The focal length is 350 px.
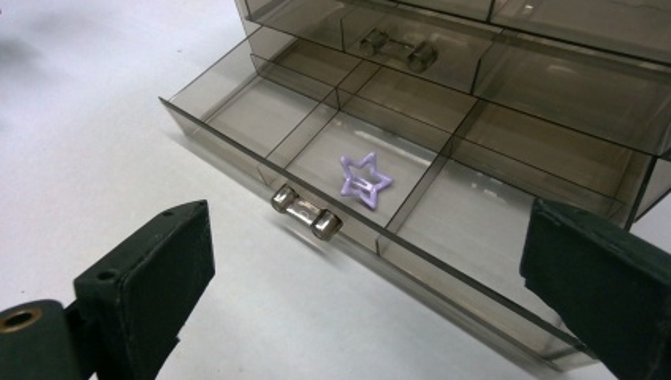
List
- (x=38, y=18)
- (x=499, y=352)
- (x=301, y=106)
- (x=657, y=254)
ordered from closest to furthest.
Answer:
1. (x=657, y=254)
2. (x=499, y=352)
3. (x=301, y=106)
4. (x=38, y=18)

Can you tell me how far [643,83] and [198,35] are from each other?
301 mm

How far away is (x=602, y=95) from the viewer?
122 millimetres

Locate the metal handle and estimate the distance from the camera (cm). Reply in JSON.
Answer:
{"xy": [306, 214], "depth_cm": 15.5}

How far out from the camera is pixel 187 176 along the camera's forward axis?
19.9 cm

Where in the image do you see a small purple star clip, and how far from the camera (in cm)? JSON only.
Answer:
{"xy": [364, 178], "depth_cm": 18.4}

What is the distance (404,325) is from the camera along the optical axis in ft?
0.45

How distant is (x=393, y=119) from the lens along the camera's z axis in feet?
0.61

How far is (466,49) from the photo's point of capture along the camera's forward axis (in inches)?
5.54

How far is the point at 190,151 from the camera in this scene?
0.694ft

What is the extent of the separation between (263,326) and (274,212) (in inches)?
2.22

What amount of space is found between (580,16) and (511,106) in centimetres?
4.2

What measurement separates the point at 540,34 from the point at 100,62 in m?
0.32

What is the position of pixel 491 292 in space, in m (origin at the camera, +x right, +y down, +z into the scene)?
(0.051, 0.033, 0.112)

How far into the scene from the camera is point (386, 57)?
0.521 ft

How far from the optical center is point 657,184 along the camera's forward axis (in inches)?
5.11

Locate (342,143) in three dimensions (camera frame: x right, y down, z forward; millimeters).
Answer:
(4, -27, 199)

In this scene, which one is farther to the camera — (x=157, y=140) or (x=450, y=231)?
(x=157, y=140)

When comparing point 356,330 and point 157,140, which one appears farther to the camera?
point 157,140
